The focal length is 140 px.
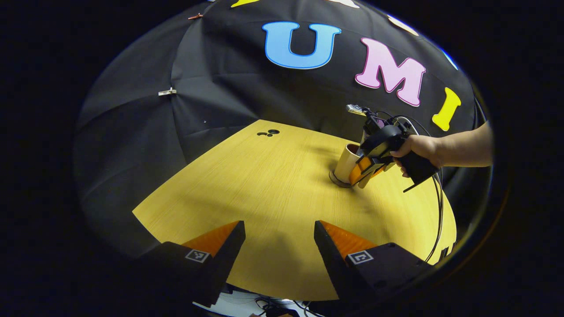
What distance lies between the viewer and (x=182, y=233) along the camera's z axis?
184mm

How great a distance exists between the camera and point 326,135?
68.8 cm

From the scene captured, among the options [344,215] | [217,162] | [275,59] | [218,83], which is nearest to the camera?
[344,215]

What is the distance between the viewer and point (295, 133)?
25.80 inches

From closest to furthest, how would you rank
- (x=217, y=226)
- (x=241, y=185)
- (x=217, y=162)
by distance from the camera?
(x=217, y=226)
(x=241, y=185)
(x=217, y=162)

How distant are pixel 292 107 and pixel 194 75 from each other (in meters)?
0.525

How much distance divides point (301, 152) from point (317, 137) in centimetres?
19.9

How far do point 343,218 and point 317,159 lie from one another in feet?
0.841

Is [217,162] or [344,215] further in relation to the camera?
[217,162]

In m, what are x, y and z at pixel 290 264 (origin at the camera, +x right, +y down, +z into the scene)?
(0.013, 0.195, 0.175)

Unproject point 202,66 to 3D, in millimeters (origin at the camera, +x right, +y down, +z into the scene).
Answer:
(-380, -520, 443)

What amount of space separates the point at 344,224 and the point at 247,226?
203mm

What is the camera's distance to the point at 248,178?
353 millimetres

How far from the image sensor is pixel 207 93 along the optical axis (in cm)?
53.4

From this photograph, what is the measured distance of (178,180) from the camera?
0.296 meters

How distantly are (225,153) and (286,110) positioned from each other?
383 mm

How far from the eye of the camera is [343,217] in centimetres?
27.2

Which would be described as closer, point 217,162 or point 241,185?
point 241,185

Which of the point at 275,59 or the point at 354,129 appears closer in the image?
the point at 275,59

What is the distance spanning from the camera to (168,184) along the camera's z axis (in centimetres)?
27.7

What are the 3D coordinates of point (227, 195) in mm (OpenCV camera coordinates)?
(-124, 86, 293)

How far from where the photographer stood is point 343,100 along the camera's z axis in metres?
0.517

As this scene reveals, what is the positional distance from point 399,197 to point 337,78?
1.826 ft
